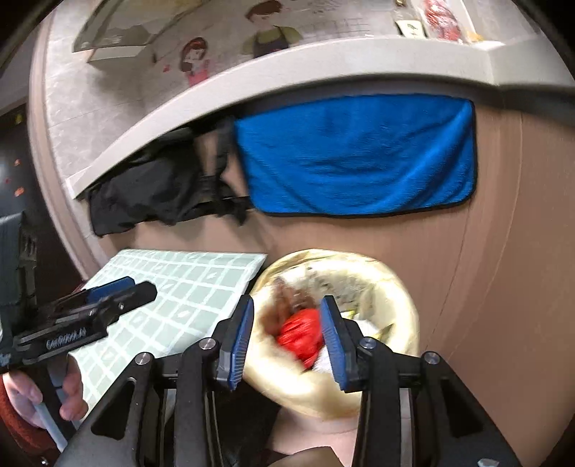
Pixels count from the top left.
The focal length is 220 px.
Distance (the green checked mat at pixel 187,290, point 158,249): 11.0 in
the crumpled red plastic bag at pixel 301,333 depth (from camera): 11.5 in
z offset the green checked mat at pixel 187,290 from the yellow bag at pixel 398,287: 4.4 in
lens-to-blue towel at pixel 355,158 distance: 10.6 in
